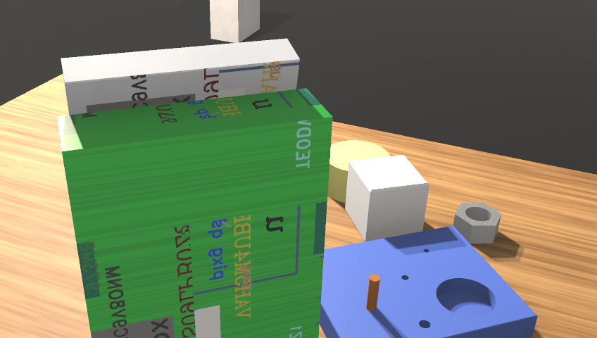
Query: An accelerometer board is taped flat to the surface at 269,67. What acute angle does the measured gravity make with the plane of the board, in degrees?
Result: 11 degrees.
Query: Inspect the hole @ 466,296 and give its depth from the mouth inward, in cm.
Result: 1.1 cm.
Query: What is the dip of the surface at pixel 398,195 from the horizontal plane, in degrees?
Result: 90 degrees.
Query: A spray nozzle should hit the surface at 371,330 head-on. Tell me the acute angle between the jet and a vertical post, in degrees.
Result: 0 degrees.
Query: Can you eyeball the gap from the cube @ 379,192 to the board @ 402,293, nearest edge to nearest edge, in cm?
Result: 1.7 cm.
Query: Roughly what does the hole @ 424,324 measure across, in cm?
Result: 0.7 cm.
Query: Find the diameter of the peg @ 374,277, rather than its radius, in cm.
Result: 0.7 cm.
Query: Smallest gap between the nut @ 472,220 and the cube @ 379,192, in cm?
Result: 2.5 cm.
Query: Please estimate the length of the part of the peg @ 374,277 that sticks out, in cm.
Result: 2.4 cm.
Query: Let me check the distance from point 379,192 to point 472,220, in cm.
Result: 8.1 cm.
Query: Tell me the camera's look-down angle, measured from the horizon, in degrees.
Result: 30 degrees.
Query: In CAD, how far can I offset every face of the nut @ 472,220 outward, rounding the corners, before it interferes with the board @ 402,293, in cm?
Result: 1.3 cm.
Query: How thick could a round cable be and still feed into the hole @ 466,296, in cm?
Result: 3.9 cm.
